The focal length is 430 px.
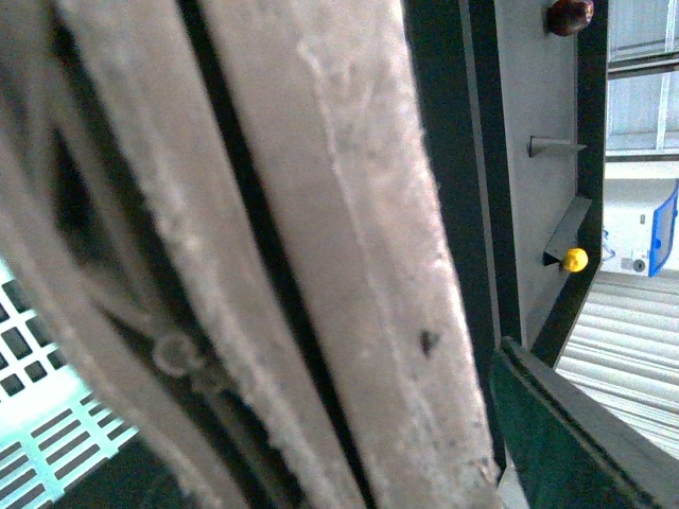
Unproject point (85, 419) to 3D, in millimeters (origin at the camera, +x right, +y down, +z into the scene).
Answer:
(-178, 113, 295)

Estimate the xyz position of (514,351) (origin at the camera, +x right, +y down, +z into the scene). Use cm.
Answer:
(3.8, 2.0, 9.1)

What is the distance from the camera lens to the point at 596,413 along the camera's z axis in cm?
7.4

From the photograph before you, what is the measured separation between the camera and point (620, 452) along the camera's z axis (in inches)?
2.51

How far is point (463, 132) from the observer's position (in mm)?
579

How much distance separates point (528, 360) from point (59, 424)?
31.5cm

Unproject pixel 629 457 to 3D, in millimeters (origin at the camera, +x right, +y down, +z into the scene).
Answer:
(44, 30, 63)

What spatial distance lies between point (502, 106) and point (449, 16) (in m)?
0.177

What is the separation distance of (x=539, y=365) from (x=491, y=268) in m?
0.625

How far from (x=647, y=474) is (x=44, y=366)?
0.324 meters

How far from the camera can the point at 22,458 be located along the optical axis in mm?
270

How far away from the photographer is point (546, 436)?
7.8 cm

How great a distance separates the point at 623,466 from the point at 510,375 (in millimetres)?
29

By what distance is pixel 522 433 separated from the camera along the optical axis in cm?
8.6

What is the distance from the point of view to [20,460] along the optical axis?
10.61 inches

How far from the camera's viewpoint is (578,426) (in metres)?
0.069

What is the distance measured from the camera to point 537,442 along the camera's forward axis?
0.265 feet
